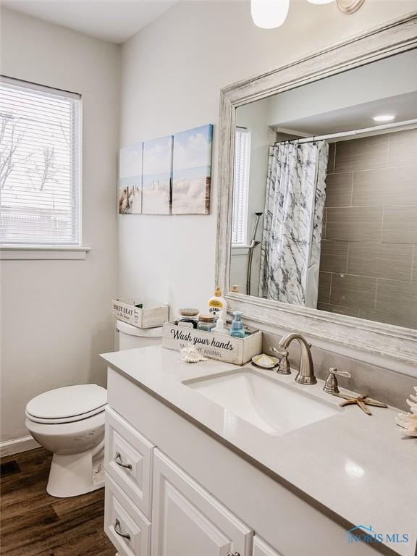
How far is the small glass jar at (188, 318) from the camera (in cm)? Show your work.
Edges: (178, 320), (198, 320)
Physical size ≈ 8.5 cm
Apparent size = 198 - 178 = 20 px
Focal length ≈ 410 px
Distance = focal length · physical size / apparent size = 410 · 8.5 / 20 = 174.2 cm
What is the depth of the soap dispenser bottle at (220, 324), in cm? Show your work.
Edges: (220, 311), (220, 334)
Physical size ≈ 9.6 cm
Apparent size = 334 - 311 = 23 px
Distance = focal length · physical size / apparent size = 410 · 9.6 / 23 = 171.1 cm
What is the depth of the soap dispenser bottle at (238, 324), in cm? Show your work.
Edges: (237, 311), (237, 337)
Physical size ≈ 10.0 cm
Apparent size = 337 - 311 = 26 px
Distance = focal length · physical size / apparent size = 410 · 10.0 / 26 = 157.7 cm
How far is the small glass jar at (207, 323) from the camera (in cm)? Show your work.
Edges: (209, 313), (209, 331)
Physical size ≈ 7.3 cm
Apparent size = 331 - 313 = 18 px
Distance = focal length · physical size / apparent size = 410 · 7.3 / 18 = 166.3 cm
